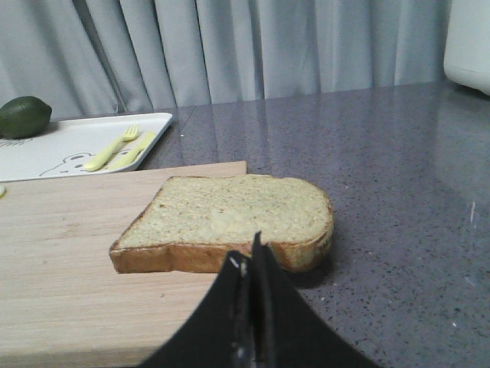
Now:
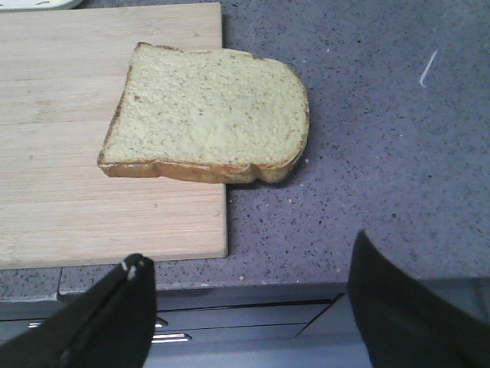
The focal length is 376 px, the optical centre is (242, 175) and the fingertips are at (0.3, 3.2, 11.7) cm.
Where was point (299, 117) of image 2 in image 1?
[321, 211]
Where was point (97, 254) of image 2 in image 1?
[82, 345]
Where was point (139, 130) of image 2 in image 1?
[159, 225]
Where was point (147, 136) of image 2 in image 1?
[165, 228]
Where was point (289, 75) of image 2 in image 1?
[308, 186]
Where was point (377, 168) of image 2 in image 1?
[422, 267]
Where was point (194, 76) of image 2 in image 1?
[217, 190]
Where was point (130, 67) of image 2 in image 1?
[161, 189]
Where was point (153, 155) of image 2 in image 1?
[168, 240]
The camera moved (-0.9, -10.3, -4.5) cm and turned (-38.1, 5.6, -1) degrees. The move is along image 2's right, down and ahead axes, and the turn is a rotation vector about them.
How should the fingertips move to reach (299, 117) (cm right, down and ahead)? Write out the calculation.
In image 1: (321, 211)
Lens distortion: small
With the camera's turn undone = (321, 211) rotated by (38.1, -5.6, 1) degrees = (294, -63)
Disparity in y = -63 - 117 = -180 px
Pixels from centre = -63 - 175 = -238 px
Depth = (focal length * move down - pixels from centre * move ahead) / disparity = (376 * (-10.3) - (-238) * (-4.5)) / (-180) = (-3872.8 - 1071) / (-180) = -4943.8 / (-180) = 27.5 cm
Right of the camera = (x - centre x) * depth / focal length = (299 - 242) * 27.5 / 376 = 4.2 cm
Down from the camera = (y - centre y) * depth / focal length = (117 - 175) * 27.5 / 376 = -4.2 cm
Offset = (right, down, depth) - fingertips = (4.2, -4.2, 27.5) - (0.3, 3.2, 11.7) = (3.9, -7.4, 15.8) cm
Would closing now pinch that exact spot? no
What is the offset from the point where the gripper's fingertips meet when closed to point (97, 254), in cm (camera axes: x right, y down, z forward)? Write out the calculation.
In image 1: (82, 345)
Lens distortion: small
With the camera's turn undone = (82, 345) rotated by (38.1, -5.6, 1) degrees = (47, 81)
Disparity in y = 81 - 254 = -173 px
Pixels from centre = 81 - 175 = -94 px
Depth = (focal length * move down - pixels from centre * move ahead) / disparity = (376 * (-10.3) - (-94) * (-4.5)) / (-173) = (-3872.8 - 423) / (-173) = -4295.8 / (-173) = 24.8 cm
Right of the camera = (x - centre x) * depth / focal length = (97 - 242) * 24.8 / 376 = -9.6 cm
Down from the camera = (y - centre y) * depth / focal length = (254 - 175) * 24.8 / 376 = 5.2 cm
Offset = (right, down, depth) - fingertips = (-9.6, 5.2, 24.8) - (0.3, 3.2, 11.7) = (-9.9, 2.0, 13.1) cm
Would closing now pinch that exact spot? no
